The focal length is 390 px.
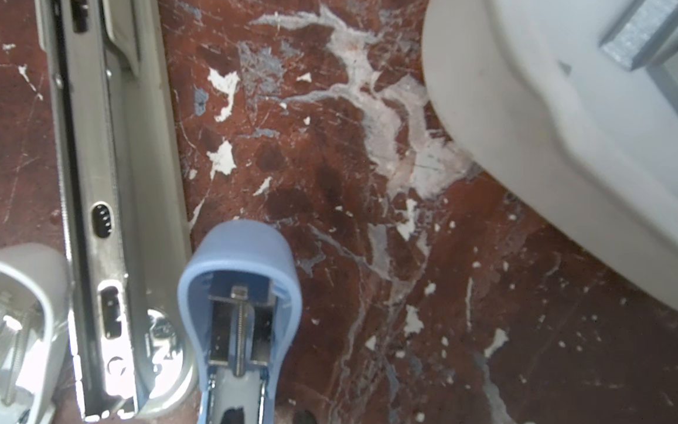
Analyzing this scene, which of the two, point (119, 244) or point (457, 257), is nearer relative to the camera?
point (119, 244)

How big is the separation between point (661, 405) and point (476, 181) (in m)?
0.092

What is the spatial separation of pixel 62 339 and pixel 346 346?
8.8 cm

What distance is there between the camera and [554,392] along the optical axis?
0.150 meters

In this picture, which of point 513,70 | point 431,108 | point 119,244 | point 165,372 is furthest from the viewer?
point 431,108

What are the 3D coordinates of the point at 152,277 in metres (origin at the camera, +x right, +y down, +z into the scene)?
(-0.059, 0.019, 0.117)

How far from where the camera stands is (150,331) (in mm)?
107

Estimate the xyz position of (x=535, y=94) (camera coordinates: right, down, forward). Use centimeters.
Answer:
(3.4, -1.9, 7.8)

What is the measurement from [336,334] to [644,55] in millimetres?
131

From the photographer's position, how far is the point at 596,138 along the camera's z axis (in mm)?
78

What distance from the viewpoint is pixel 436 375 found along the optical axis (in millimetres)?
144

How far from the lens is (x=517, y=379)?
0.148 metres

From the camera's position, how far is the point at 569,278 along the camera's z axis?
0.151 m

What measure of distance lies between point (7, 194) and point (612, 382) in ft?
0.702

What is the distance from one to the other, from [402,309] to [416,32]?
0.289ft

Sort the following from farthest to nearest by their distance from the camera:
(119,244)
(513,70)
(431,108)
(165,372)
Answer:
(431,108) > (165,372) > (119,244) > (513,70)

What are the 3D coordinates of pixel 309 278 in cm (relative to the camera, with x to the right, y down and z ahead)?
(-1.1, 2.1, 13.6)

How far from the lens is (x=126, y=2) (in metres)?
0.113

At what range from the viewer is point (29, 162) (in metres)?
0.120

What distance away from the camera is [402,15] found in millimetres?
140

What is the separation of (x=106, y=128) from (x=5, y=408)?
8.7 cm

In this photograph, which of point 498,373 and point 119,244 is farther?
point 498,373
